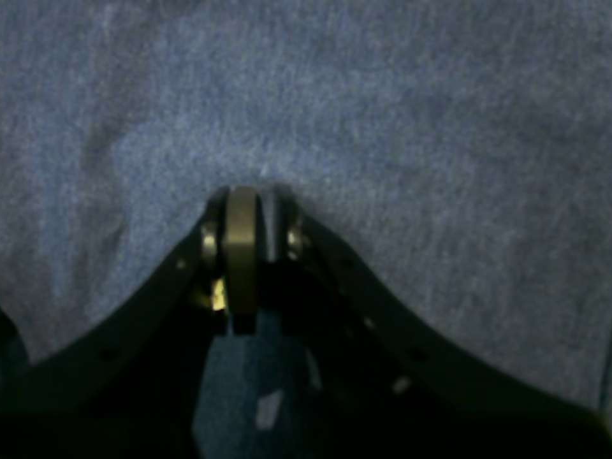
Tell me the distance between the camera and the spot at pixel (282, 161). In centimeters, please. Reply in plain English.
I'd say 13.7 cm.
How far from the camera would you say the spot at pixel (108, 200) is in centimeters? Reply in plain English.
The depth is 14.4 cm.
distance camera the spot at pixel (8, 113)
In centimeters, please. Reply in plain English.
Estimated at 14.6 cm.
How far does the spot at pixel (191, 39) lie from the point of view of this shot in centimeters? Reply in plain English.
About 13.9 cm from the camera.
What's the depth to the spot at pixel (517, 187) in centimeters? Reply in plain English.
I'd estimate 13.2 cm.
